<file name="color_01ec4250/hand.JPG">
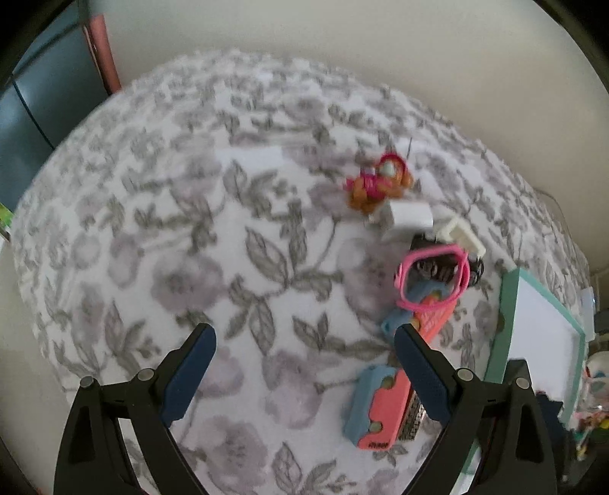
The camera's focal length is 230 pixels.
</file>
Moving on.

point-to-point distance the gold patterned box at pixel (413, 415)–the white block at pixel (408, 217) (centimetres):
17
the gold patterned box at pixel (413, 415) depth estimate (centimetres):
14
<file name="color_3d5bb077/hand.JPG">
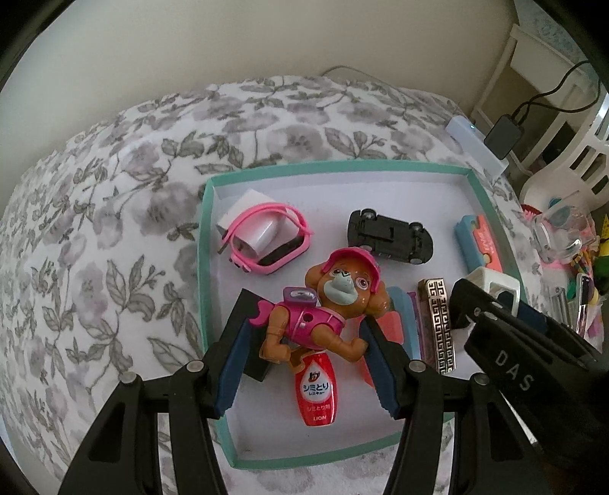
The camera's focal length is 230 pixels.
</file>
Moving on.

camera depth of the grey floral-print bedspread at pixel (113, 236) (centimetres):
20
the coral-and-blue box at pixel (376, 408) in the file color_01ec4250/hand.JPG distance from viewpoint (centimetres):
14
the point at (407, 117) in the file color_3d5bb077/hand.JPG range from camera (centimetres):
28
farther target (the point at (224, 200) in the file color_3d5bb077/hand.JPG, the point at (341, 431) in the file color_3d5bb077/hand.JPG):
point at (224, 200) in the file color_3d5bb077/hand.JPG
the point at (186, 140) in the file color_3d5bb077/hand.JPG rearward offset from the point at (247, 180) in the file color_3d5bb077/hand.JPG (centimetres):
5
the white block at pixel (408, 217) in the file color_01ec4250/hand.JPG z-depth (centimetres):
18
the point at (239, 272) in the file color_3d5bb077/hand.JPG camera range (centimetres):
18
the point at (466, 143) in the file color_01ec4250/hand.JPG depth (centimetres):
30
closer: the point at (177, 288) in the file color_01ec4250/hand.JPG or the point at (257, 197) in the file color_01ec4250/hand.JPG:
point at (177, 288) in the file color_01ec4250/hand.JPG
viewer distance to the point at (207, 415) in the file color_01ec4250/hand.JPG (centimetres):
15
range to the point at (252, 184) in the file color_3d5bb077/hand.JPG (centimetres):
20
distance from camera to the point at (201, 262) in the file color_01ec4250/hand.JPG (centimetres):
19
